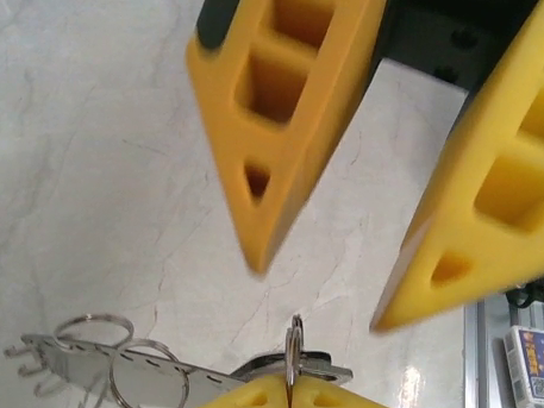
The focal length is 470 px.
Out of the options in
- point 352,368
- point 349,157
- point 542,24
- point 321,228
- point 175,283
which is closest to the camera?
point 542,24

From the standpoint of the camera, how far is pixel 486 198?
75mm

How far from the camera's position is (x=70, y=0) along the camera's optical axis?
567mm

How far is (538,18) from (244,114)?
0.046m

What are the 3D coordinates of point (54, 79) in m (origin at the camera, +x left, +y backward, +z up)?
(0.218, -0.479, 0.125)

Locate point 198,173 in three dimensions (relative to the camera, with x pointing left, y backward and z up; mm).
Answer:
(67, -431, 28)

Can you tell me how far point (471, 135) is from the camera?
69 mm

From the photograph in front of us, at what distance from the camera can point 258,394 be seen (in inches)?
3.18

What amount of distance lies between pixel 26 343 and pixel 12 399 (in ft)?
0.118

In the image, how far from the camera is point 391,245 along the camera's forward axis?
1.346 ft

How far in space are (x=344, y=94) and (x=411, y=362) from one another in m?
0.308

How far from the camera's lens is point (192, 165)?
1.428 ft

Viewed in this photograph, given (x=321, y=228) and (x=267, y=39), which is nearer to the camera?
(x=267, y=39)

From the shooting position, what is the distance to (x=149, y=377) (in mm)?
302

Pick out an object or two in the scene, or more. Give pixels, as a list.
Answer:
- keyring (116, 389)

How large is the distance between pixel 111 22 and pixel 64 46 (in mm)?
69

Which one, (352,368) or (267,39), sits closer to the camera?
(267,39)

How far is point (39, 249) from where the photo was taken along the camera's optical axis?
360 mm
